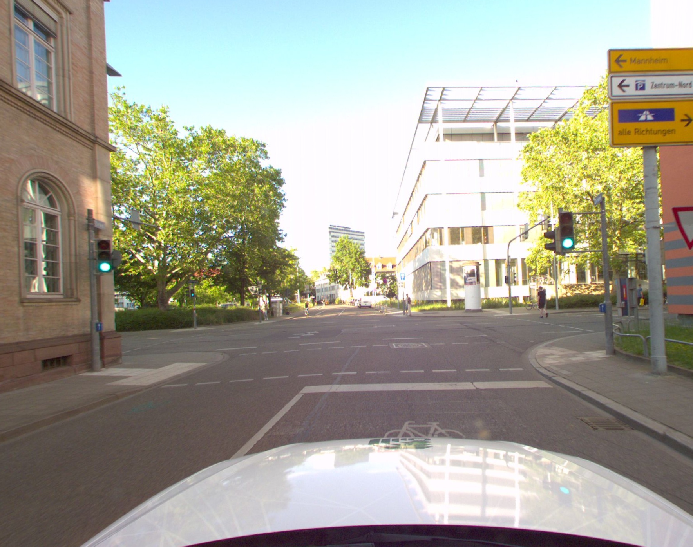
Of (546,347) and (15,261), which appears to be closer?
(15,261)

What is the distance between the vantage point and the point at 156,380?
9.05 meters

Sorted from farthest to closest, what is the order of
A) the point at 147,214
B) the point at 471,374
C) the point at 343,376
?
the point at 147,214
the point at 343,376
the point at 471,374

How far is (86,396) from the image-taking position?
24.3 ft

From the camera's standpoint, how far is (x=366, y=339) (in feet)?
45.0

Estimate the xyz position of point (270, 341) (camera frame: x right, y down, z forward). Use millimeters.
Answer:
(-2858, 2683, 15389)

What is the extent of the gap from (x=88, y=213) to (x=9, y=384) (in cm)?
424

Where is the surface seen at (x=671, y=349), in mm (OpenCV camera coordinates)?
(5932, 1349, 6139)

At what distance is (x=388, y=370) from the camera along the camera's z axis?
771 centimetres

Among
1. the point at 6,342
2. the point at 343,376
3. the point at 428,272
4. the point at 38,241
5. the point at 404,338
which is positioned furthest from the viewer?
the point at 428,272

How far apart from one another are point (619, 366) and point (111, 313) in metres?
12.3

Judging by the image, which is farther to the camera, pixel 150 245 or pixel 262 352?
pixel 150 245

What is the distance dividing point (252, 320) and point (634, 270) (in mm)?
42487

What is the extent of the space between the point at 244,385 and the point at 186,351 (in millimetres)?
7839

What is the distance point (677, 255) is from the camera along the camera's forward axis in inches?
413

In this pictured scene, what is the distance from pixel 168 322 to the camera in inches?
1171

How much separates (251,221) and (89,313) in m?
19.9

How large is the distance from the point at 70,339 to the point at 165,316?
69.3 ft

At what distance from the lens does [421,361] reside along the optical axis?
8.64 metres

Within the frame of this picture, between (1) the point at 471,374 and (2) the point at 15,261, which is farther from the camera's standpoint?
(2) the point at 15,261

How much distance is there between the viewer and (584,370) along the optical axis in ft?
21.4

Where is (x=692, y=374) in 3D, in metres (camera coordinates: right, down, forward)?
(5.40, 1.55, 5.18)

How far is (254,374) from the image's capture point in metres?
8.64
